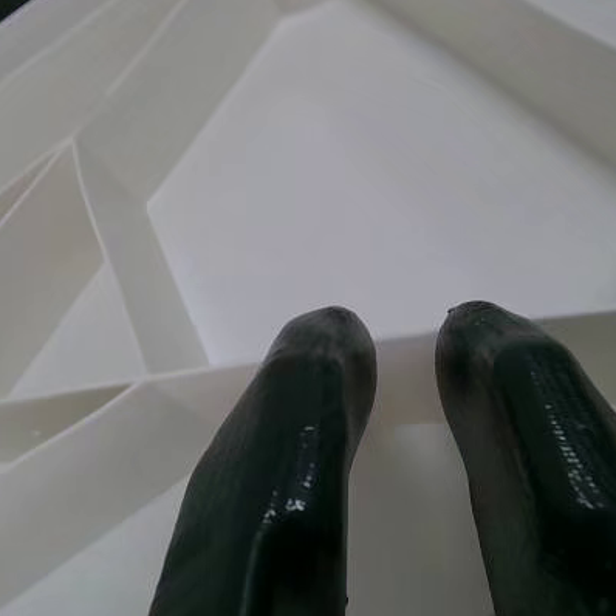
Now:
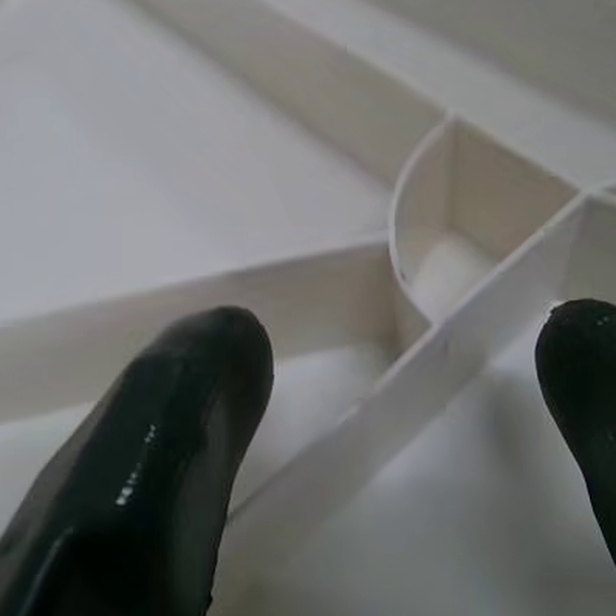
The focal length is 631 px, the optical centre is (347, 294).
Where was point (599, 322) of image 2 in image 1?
on the gripper
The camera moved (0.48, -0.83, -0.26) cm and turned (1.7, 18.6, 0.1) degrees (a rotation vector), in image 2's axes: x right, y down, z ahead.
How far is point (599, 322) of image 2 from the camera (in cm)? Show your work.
Match in image 1: it moves with the camera, so can't triangulate
Depth ≈ 8.6 cm
